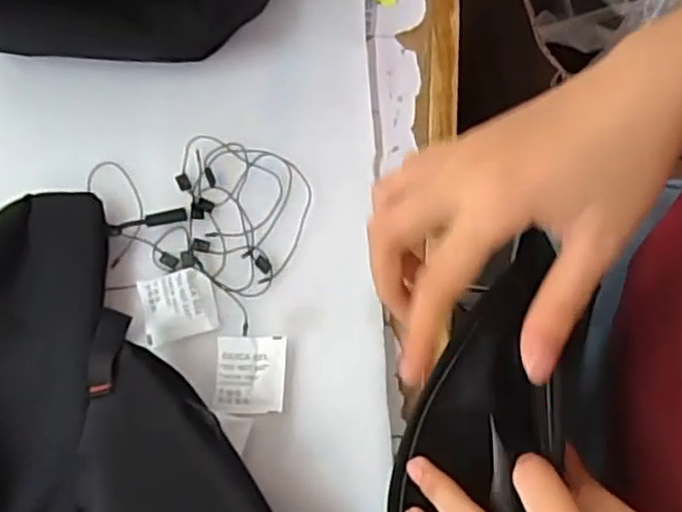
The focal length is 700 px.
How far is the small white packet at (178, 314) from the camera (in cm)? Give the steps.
Edge pixels: (143, 317), (216, 299)
Real span: about 4.2 cm
Apparent span = sqrt((216 - 143)^2 + (317 - 299)^2) = 75 px
Depth = focal length * real span / apparent span = 700 * 4.2 / 75 = 39.2 cm
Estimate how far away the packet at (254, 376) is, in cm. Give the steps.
Edge pixels: (249, 336), (249, 417)
Real span: about 4.5 cm
Apparent span = 417 - 336 = 81 px
Depth = focal length * real span / apparent span = 700 * 4.5 / 81 = 38.9 cm
